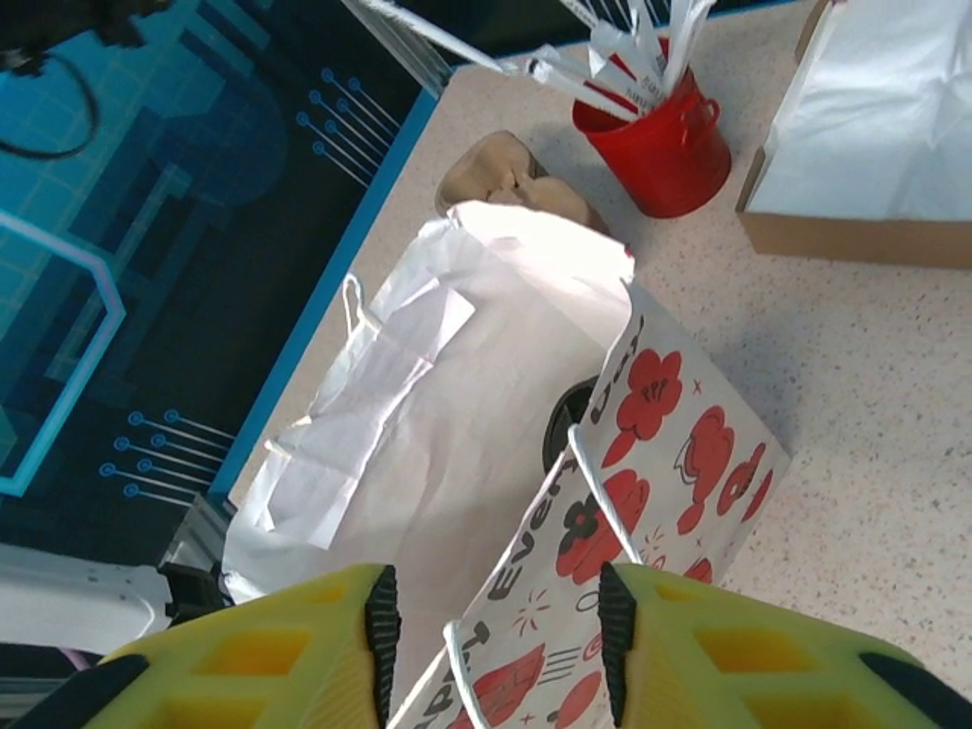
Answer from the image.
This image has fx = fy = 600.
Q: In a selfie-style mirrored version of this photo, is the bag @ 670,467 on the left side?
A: yes
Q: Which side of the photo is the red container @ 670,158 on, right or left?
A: right
